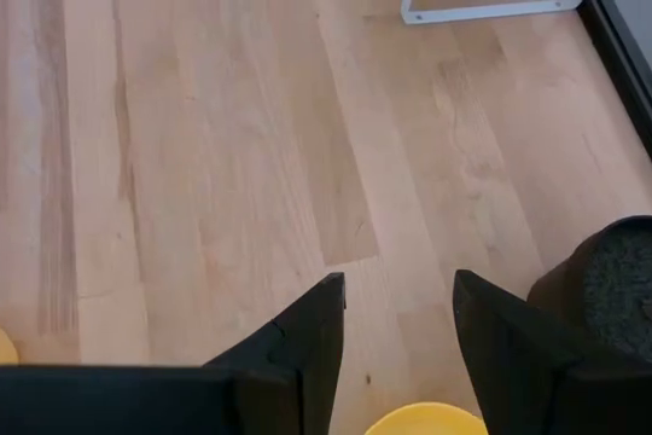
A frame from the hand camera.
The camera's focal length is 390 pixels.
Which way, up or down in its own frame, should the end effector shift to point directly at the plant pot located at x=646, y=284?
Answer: down
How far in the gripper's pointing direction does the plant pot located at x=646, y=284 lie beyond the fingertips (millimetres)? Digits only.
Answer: 131
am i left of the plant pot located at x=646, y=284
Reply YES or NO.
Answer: YES
